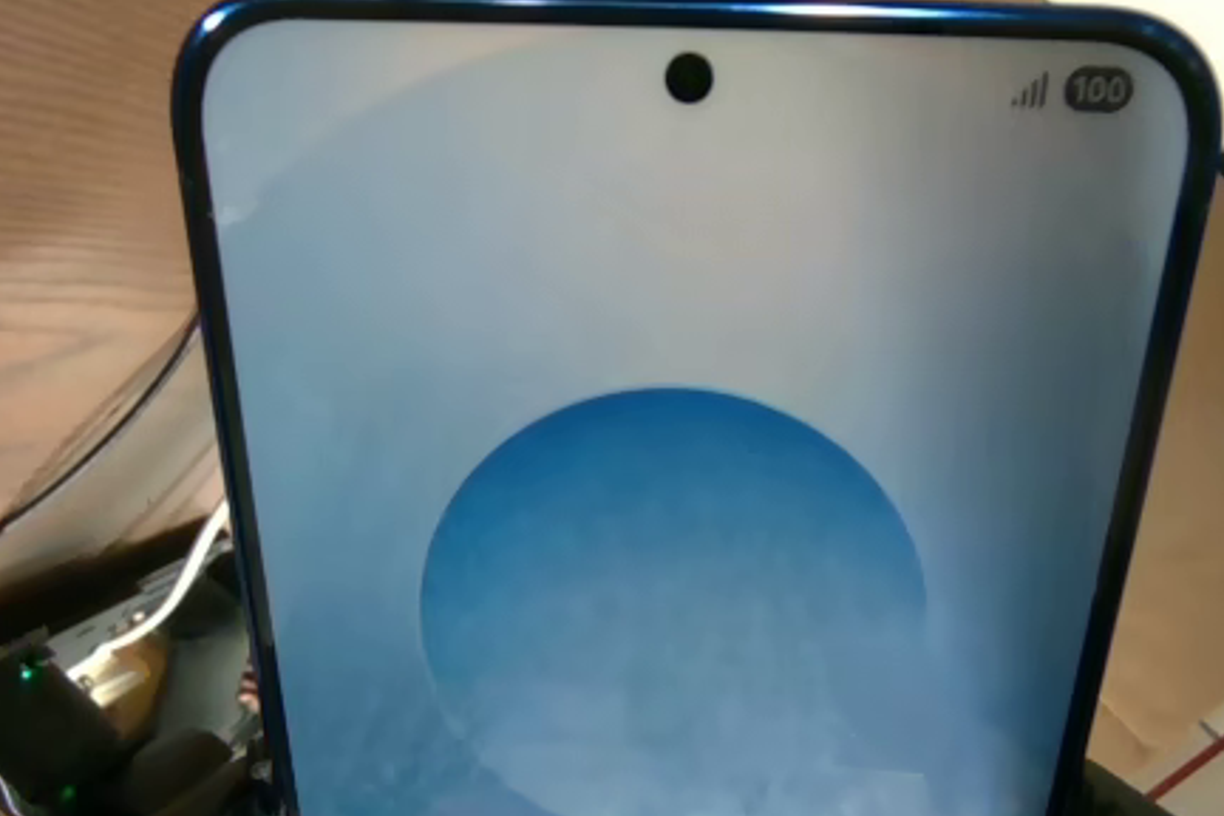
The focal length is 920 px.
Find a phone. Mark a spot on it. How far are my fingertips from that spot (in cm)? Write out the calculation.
Where the fingertips would meet: at (664, 806), depth ≈ 9.5 cm
Phone: at (695, 279), depth ≈ 7.1 cm
Forward = object depth - fingertip depth = 7.1 - 9.5 = -2.4 cm
Right of the fingertips ≈ 0.3 cm
Down from the fingertips ≈ -4.9 cm
Straight-line distance = √(forward² + right² + down²) = √((-2.4)² + 0.3² + (-4.9)²) = 5.5 cm
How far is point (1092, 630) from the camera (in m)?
0.080
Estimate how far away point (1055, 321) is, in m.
0.071
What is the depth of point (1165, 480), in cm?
86.4
